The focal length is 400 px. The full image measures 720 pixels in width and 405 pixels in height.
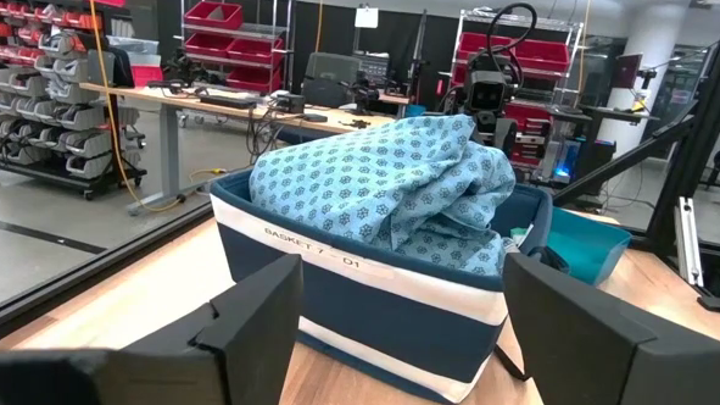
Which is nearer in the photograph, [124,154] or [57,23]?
[57,23]

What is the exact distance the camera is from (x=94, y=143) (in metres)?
2.395

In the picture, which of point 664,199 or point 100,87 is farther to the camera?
point 100,87

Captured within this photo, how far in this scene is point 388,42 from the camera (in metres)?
3.950

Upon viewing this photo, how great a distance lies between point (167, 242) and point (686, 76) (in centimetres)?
430.0

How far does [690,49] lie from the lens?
3329 mm

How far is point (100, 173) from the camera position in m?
2.488

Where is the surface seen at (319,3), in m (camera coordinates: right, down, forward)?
(-0.413, -2.051, 4.065)

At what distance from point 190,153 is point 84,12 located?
144.7 cm

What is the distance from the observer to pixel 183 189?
2738 millimetres

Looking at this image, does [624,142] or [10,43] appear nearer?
[10,43]

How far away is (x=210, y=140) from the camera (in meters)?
3.929

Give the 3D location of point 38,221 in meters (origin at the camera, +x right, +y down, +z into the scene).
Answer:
(-1.757, 0.103, 2.153)

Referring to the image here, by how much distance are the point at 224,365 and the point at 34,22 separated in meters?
3.058

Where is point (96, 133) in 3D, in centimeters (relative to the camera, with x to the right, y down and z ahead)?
(-161.9, -42.3, 242.8)

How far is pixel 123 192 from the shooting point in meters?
2.658

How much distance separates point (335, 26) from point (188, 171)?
218.9 centimetres

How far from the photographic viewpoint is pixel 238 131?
4167 mm

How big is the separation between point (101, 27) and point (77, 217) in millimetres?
1069

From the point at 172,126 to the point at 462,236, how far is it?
8.455 ft

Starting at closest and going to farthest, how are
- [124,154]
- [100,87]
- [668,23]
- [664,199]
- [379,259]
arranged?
1. [379,259]
2. [664,199]
3. [100,87]
4. [124,154]
5. [668,23]

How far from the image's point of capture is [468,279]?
0.790ft

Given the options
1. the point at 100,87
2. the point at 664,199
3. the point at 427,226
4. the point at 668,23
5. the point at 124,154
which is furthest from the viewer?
the point at 668,23
